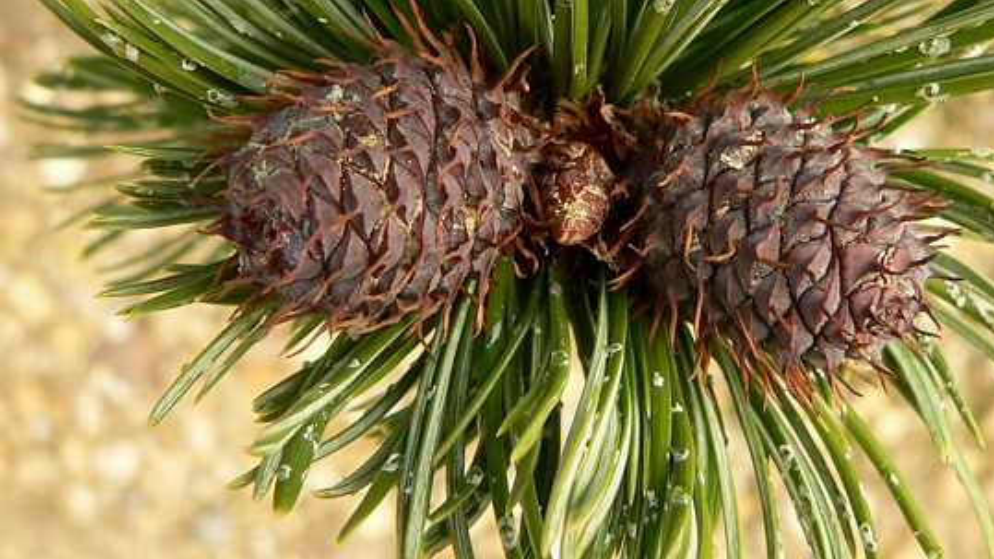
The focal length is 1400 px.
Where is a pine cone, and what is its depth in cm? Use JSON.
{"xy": [378, 187], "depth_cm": 12.5}
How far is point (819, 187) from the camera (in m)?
0.13
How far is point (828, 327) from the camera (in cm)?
13.0
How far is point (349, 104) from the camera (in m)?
0.13
